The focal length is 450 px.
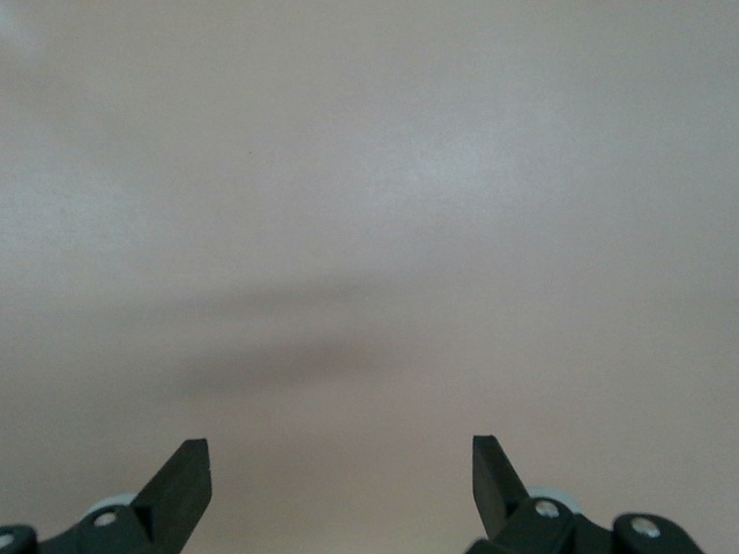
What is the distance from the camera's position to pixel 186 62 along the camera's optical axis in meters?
0.570

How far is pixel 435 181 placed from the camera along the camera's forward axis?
586mm

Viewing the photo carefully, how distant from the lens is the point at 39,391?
2.062ft

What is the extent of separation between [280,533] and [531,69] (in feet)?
2.401

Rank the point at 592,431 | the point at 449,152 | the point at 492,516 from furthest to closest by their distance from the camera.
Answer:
the point at 592,431 > the point at 449,152 > the point at 492,516

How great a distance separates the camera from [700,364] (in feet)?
2.009

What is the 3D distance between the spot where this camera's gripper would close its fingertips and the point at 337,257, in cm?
44.7

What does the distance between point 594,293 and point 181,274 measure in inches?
22.04

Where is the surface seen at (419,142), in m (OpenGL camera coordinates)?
(0.062, 0.177, -0.580)

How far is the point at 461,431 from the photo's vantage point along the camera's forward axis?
2.063 feet

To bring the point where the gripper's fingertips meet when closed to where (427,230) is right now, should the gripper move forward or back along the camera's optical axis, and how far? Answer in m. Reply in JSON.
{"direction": "forward", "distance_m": 0.430}

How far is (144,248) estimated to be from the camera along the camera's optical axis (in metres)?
0.601

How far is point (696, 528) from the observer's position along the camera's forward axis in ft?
2.112

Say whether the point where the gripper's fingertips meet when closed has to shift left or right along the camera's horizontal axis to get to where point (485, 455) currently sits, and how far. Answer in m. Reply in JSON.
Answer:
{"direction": "right", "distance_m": 0.045}

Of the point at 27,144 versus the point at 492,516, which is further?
the point at 27,144

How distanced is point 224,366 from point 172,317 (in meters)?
0.098

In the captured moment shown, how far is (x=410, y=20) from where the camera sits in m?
0.560

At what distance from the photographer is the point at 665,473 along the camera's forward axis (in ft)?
2.078

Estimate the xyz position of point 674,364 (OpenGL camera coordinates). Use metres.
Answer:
(0.419, -0.118, -0.613)

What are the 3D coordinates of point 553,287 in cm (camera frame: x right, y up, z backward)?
(24.5, -1.2, -60.2)

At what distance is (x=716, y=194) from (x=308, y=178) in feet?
1.762

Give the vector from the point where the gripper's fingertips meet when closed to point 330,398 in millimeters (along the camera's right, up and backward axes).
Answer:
(-47, -108, -462)

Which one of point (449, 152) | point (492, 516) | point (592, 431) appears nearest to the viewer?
point (492, 516)

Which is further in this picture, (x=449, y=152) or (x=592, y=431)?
(x=592, y=431)

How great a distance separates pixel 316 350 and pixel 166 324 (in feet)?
0.690

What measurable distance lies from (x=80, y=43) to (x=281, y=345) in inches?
18.49

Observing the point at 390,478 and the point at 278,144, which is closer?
the point at 278,144
